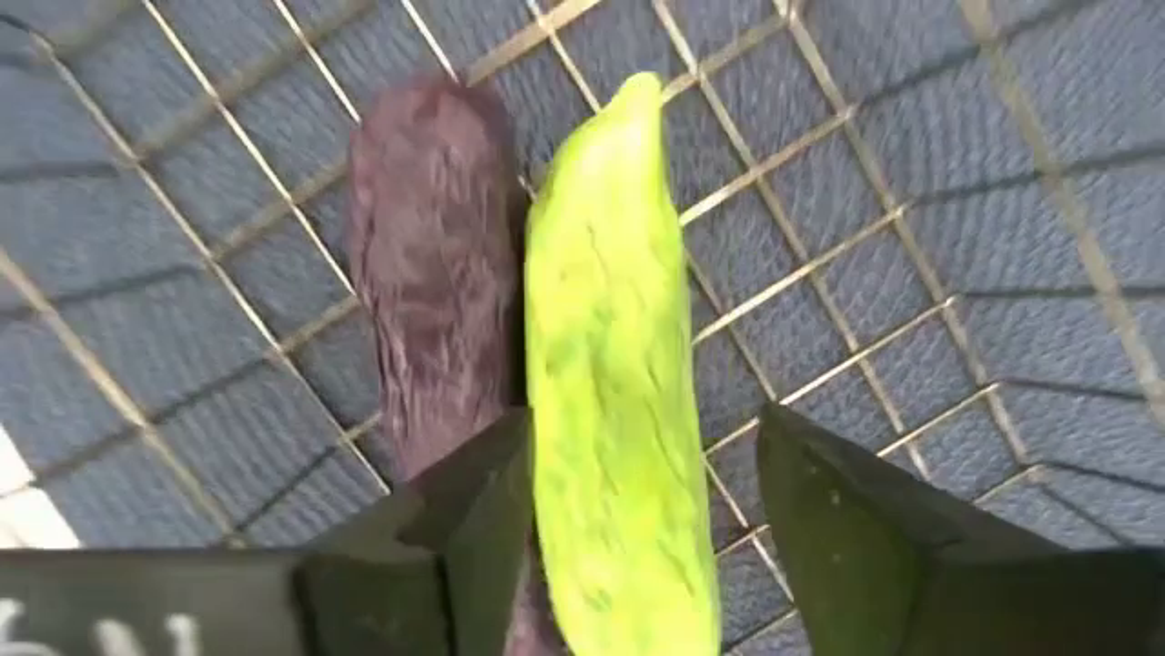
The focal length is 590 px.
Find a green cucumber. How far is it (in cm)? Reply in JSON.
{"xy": [610, 347], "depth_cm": 11.8}
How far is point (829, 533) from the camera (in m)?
0.079
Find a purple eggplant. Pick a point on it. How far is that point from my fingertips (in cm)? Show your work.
Where the fingertips would meet: at (647, 431), depth ≈ 10.9 cm
Purple eggplant: at (428, 256), depth ≈ 12.2 cm
Ahead = object depth − fingertip depth = 12.2 − 10.9 = 1.3 cm
Right of the fingertips ≈ -4.4 cm
Down from the fingertips ≈ -3.4 cm
Total distance = √(ahead² + right² + down²) = √(1.3² + (-4.4)² + (-3.4)²) = 5.7 cm
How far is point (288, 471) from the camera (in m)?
0.162
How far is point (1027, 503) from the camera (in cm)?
17.3
